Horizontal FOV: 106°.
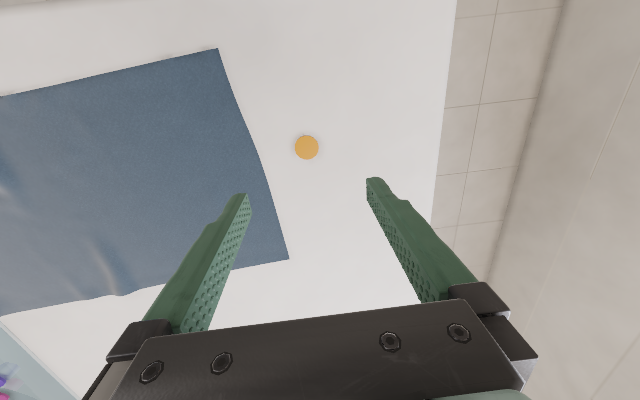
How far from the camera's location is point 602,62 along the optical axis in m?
0.769

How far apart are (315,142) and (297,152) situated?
2.5cm

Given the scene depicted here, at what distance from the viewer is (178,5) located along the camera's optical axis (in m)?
0.225

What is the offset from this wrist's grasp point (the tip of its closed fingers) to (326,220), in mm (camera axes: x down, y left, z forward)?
(31, -17, 169)

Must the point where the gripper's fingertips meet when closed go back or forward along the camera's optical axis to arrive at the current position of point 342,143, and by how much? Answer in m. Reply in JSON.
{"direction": "forward", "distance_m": 0.123}

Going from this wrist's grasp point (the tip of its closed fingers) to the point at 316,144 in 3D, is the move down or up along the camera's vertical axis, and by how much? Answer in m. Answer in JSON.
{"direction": "up", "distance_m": 0.063}

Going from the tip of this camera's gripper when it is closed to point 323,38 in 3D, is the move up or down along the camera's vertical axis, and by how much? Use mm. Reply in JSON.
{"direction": "up", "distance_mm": 160}

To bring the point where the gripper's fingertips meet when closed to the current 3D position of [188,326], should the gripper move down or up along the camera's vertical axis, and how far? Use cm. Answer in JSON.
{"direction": "down", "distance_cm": 4.4}

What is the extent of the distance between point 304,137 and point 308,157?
0.024 meters

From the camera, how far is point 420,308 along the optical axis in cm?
5.9

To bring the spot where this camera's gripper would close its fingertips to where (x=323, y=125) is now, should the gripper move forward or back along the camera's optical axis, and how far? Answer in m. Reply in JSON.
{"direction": "forward", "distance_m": 0.112}

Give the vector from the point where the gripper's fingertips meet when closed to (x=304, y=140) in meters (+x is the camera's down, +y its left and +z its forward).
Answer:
(-0.067, 0.010, 0.115)

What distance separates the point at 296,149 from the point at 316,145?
2.4cm

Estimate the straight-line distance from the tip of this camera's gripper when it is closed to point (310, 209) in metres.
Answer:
0.161

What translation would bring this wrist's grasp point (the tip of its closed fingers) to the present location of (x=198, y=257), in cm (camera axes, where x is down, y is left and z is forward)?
(2.7, 4.4, -6.5)

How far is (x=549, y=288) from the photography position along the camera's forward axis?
1.047 m

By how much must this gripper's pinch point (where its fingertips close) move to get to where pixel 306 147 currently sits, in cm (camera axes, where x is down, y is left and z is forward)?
(-6.0, 0.8, 11.9)

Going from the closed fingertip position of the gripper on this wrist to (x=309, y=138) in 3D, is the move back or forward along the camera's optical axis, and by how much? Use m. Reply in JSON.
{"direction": "forward", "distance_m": 0.115}

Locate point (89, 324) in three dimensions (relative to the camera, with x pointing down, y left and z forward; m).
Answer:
(0.205, 0.380, 0.398)

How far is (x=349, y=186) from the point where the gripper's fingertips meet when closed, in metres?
0.157
